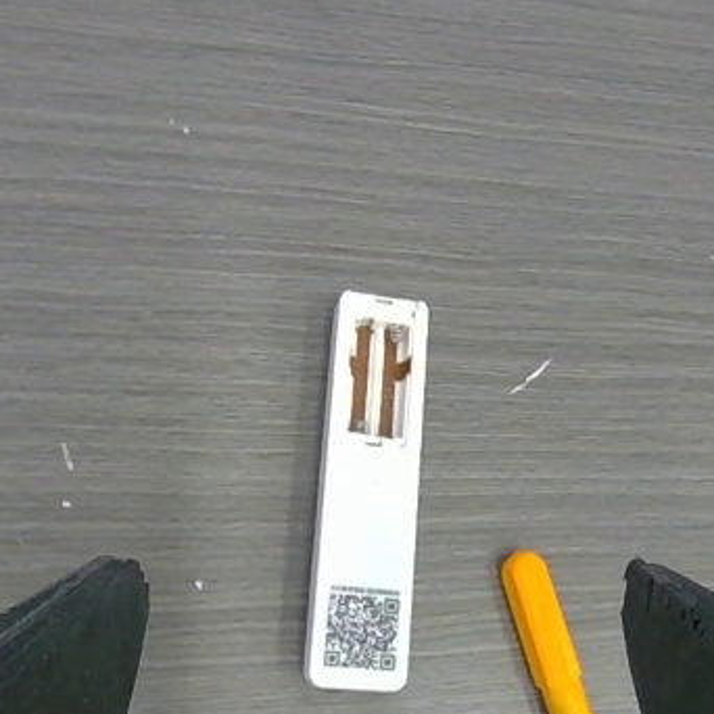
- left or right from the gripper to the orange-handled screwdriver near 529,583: right
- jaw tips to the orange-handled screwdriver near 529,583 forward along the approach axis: 87 millimeters
